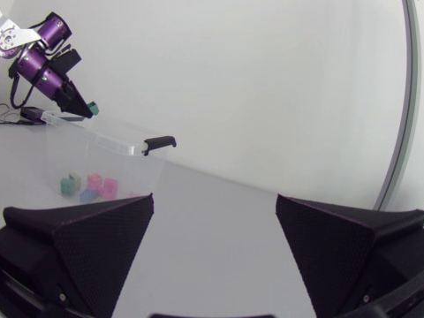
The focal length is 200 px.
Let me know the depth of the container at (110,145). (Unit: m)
0.26
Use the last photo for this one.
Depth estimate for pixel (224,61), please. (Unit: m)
0.72
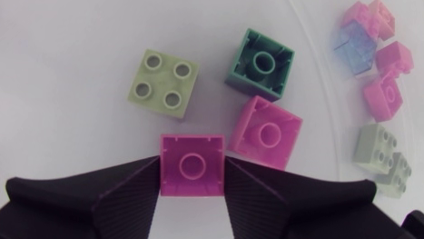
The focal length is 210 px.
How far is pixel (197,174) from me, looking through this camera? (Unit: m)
0.09
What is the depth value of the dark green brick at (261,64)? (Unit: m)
0.12
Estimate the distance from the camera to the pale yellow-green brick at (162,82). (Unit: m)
0.10
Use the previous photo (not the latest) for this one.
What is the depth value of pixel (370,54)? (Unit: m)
0.60
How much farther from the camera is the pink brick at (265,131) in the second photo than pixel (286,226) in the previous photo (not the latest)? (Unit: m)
0.02
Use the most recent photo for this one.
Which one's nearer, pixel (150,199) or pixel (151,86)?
pixel (150,199)
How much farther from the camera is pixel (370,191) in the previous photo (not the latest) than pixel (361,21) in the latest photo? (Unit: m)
0.59
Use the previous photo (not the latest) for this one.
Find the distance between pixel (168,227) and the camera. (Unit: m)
0.40
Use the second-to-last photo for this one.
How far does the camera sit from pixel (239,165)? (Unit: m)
0.80
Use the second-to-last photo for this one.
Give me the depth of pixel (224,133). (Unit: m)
0.78
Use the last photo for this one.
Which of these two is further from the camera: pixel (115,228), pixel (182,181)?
pixel (182,181)
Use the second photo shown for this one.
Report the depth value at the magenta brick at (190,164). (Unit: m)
0.09
